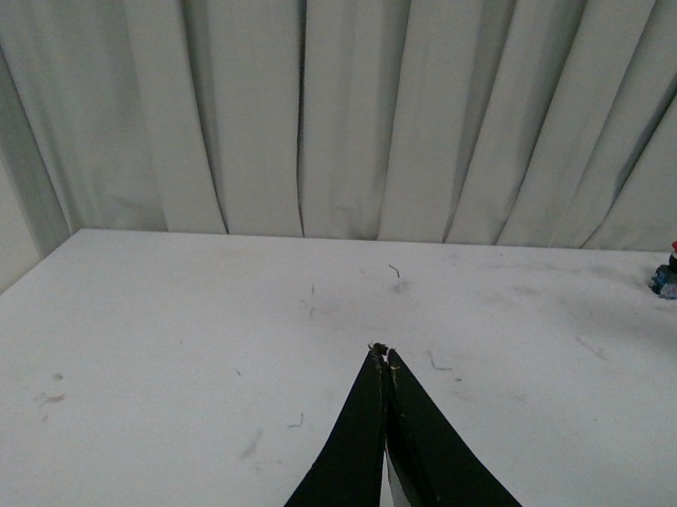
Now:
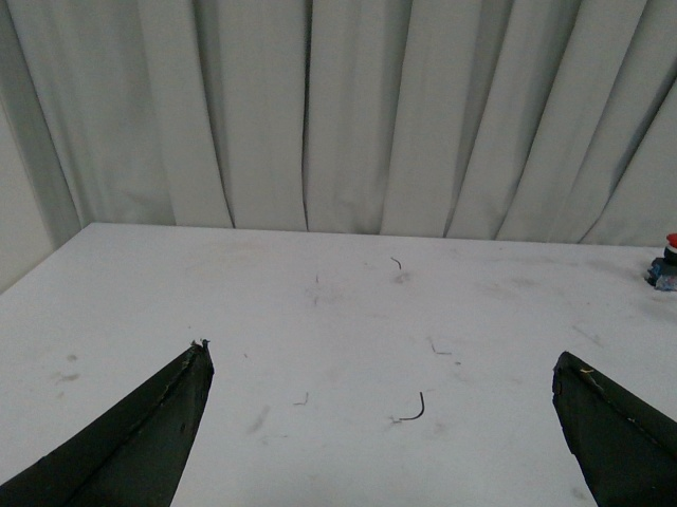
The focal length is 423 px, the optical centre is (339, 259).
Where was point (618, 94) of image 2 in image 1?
[624, 97]
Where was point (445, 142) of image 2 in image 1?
[445, 146]
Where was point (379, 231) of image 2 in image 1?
[376, 237]
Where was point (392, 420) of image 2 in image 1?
hidden
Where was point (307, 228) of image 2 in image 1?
[302, 234]
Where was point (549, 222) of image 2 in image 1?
[551, 227]
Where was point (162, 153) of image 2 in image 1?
[152, 158]
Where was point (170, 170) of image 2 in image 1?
[161, 175]
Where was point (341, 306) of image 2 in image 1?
[337, 318]
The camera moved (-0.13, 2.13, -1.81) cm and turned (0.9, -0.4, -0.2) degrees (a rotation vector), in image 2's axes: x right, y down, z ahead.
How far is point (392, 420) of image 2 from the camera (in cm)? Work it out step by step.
Match in image 1: hidden, so can't triangulate
Estimated depth: about 39.4 cm
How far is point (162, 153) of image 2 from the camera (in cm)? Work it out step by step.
Match in image 1: (152, 158)
Lens distortion: small
With the camera's turn undone = (152, 158) rotated by (-0.9, 0.4, 0.2) degrees = (157, 165)
Shift in y = 165 - 153 = 12 px
Pixels from centre = 165 - 259 = -94 px
Depth = (focal length * move down - pixels from centre * move ahead) / shift = (423 * 2.13 - (-94) * (-1.81)) / 12 = (900.99 - 170.14) / 12 = 730.85 / 12 = 60.9 cm
